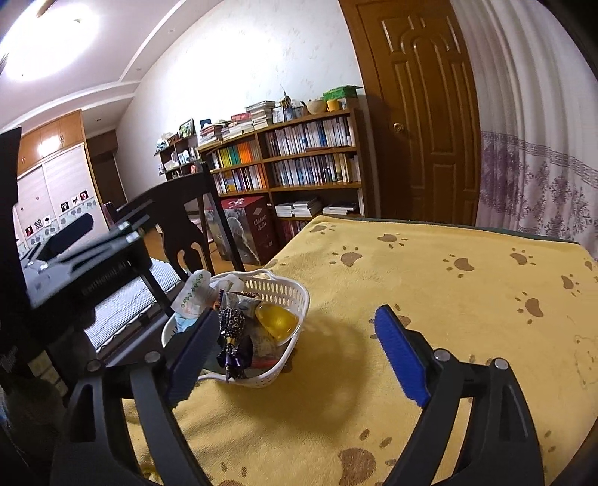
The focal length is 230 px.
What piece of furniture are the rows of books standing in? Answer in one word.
Bookcase
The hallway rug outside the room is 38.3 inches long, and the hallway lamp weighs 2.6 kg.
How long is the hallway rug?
38.3 inches
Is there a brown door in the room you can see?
Yes, there is a closed brown door at the back of the room.
am i right that the basket at pixel [277, 288] is further from camera than the spot at pixel [277, 318]
Reply YES or NO.
YES
Tell me how far it is between the spot at pixel [277, 318] and point [231, 110]. Report lengths in cm. Roughly is fine.
about 233 centimetres
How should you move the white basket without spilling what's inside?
Grip it firmly by the rim, lift it slowly and keep it level.
